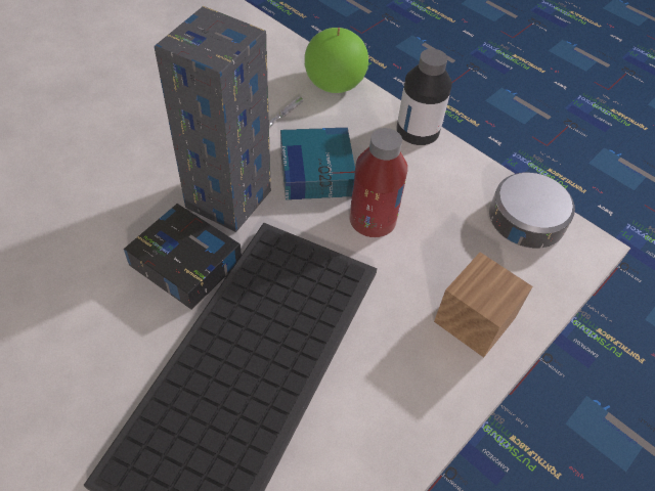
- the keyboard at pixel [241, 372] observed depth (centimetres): 57.8
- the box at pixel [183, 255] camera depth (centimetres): 63.2
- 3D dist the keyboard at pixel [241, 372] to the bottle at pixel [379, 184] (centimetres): 22.0
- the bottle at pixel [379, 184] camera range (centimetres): 62.7
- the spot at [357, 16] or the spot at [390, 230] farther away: spot at [357, 16]
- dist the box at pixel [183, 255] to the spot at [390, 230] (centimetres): 21.9
